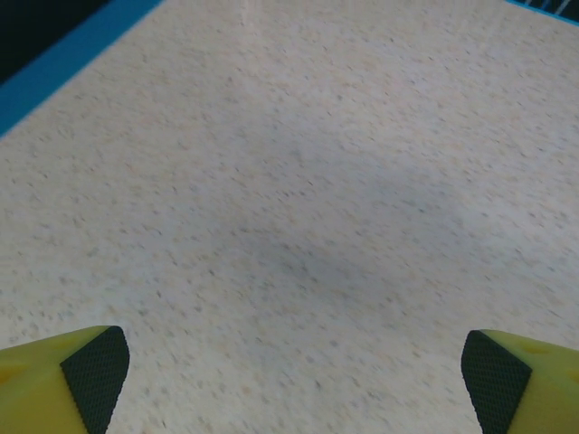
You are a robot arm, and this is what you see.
[request] What depth would a depth sensor at the camera report for point [359, 227]? I need it in centimetres. Roughly is fine.
[reply] 27 centimeters
[request] Which is the more distant of point [346, 334] and point [194, 124]?
[reply] point [194, 124]
[request] Nearer to camera: point [439, 174], or point [437, 57]?
[reply] point [439, 174]
[request] How far apart are point [270, 136] and point [346, 334] in real space, point to point? I need it in centimetres. Roughly is fine.
[reply] 17 centimeters
[request] What's the depth to point [270, 136]? I need it in centimetres. Roughly is fine.
[reply] 30 centimeters
[request] Quick check: how far is point [194, 124] from point [359, 227]? I need it in centimetres. Roughly is fine.
[reply] 17 centimeters
